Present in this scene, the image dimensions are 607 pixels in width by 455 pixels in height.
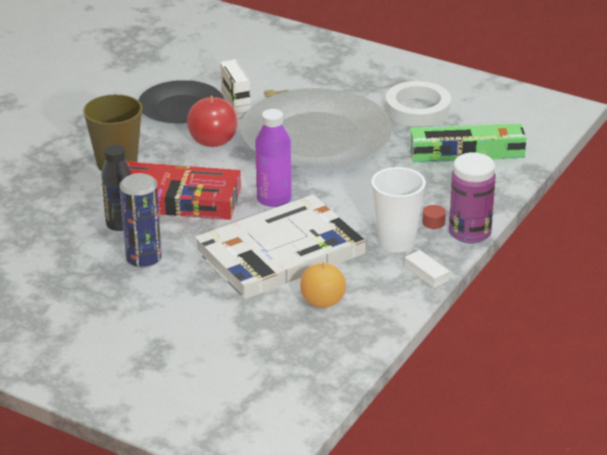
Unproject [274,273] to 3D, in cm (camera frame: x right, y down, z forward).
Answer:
(-4.1, 6.5, 234.5)

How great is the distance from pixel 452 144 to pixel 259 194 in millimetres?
325

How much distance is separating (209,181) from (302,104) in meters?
0.306

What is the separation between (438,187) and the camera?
8.428ft

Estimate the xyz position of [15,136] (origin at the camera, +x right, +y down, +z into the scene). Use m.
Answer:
(-0.470, -0.149, 2.700)

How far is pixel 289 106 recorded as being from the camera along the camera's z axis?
275.3 centimetres

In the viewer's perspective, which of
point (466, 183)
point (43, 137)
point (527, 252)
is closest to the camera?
point (466, 183)

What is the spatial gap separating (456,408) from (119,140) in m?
1.213

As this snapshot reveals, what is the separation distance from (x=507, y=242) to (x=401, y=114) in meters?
1.314

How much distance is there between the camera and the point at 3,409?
11.406 feet

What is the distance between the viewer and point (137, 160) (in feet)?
8.650

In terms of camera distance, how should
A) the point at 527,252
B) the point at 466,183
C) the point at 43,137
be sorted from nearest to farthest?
the point at 466,183 → the point at 43,137 → the point at 527,252

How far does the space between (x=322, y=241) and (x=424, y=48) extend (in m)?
2.432

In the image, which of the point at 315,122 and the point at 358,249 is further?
the point at 315,122

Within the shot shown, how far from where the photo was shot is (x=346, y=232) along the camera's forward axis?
242.6 cm

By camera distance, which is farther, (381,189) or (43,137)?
(43,137)

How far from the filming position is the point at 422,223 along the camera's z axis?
2.484m

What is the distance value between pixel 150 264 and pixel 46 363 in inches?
9.75

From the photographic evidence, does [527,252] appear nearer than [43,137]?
No

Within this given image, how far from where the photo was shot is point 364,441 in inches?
133.49

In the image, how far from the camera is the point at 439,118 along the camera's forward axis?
2.722 metres

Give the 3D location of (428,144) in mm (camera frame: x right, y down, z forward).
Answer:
(197, -131, 2608)

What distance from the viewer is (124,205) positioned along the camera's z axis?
234.1cm
